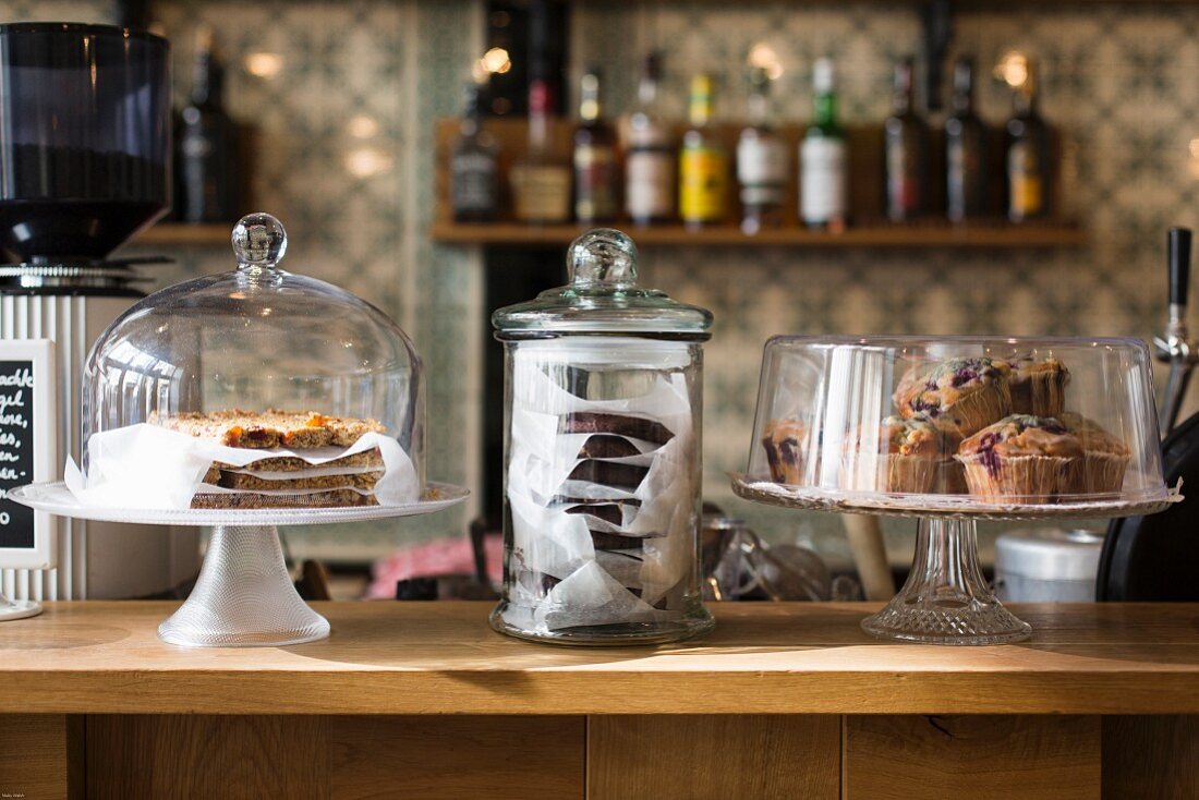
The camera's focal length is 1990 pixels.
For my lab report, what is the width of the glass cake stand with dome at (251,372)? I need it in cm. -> 25.8 centimetres
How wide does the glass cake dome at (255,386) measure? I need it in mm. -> 226 millimetres
